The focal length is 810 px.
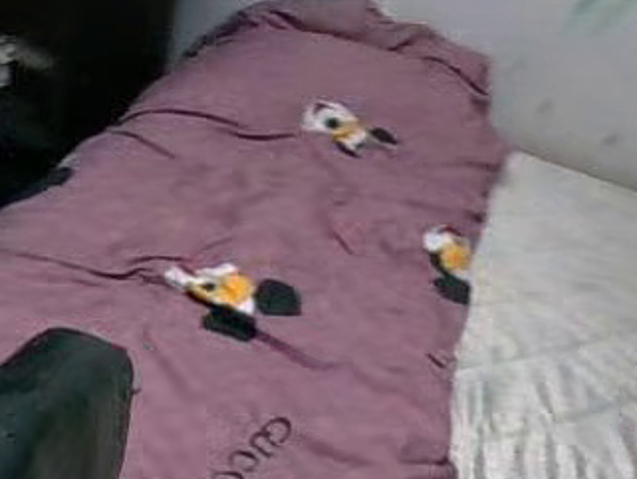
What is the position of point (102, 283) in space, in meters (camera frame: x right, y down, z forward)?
(-0.195, 0.041, 0.731)

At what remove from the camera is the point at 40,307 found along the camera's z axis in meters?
0.68

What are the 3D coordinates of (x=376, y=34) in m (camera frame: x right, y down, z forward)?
(0.091, -0.320, 1.311)

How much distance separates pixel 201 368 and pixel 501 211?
58.6cm

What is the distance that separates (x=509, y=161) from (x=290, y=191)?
0.47 m

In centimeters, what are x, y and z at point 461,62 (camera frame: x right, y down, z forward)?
(22.6, -27.7, 130.5)

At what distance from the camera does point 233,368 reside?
0.67 metres

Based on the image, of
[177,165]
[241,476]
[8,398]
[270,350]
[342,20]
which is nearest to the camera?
[8,398]

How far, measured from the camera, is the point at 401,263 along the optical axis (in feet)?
2.89

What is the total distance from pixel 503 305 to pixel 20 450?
2.823 ft

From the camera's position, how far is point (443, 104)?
4.033 feet

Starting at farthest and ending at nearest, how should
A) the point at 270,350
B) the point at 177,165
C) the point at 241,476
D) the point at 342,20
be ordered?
the point at 342,20, the point at 177,165, the point at 270,350, the point at 241,476

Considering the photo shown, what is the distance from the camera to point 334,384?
2.224 ft

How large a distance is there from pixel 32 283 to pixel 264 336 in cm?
20.7

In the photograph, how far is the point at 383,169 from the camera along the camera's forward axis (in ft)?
3.48

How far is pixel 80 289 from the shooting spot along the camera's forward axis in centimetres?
71.5

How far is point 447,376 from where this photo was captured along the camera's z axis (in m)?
0.74

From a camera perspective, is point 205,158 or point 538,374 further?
point 205,158

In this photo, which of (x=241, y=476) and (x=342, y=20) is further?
(x=342, y=20)

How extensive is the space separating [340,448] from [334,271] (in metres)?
0.26

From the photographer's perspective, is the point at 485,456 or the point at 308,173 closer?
the point at 485,456

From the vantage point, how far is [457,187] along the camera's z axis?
106.8 cm

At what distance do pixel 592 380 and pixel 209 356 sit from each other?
0.40 meters
